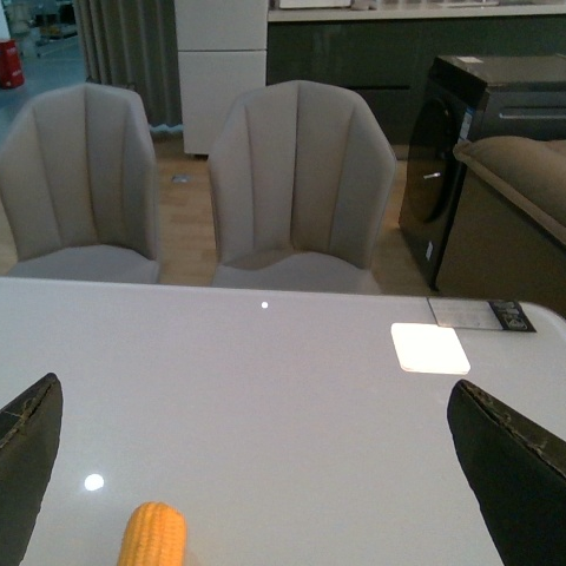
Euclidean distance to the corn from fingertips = 31.8 centimeters.
